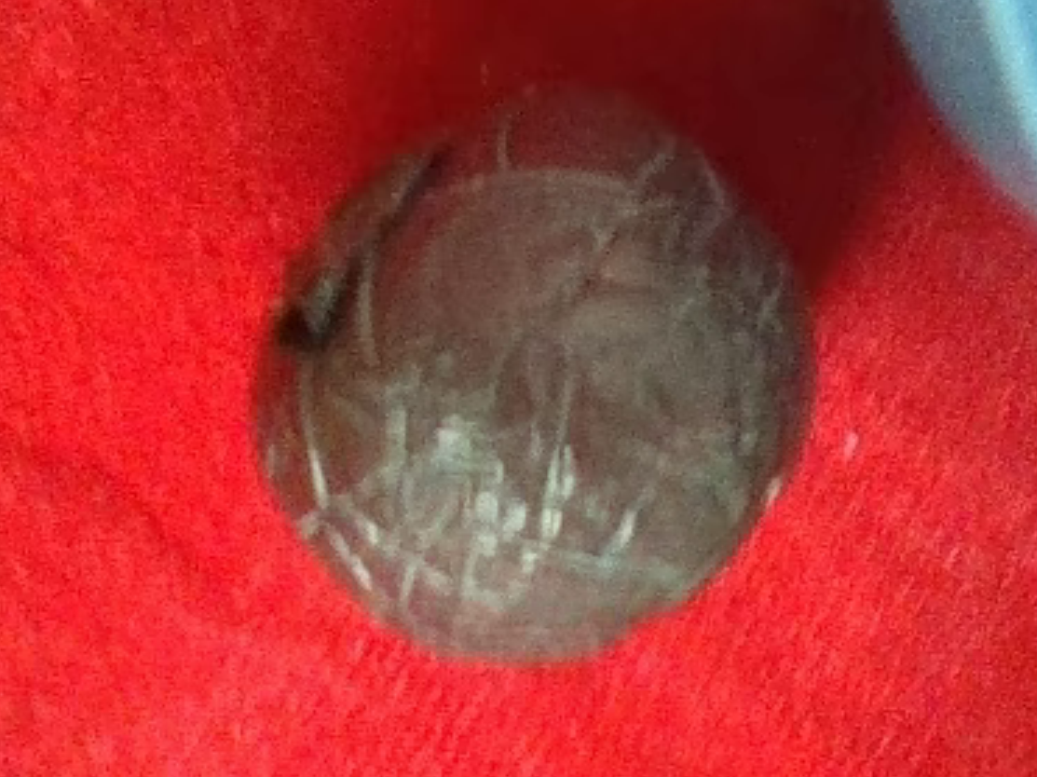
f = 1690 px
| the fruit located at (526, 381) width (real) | 2 in |
